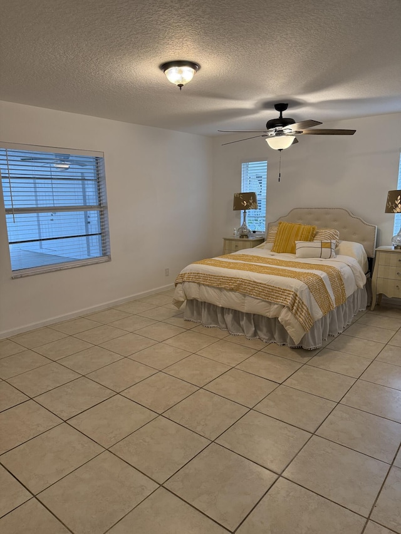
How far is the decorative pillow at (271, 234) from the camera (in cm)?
522.7
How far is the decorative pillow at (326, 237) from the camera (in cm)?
471.5
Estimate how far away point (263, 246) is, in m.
5.143
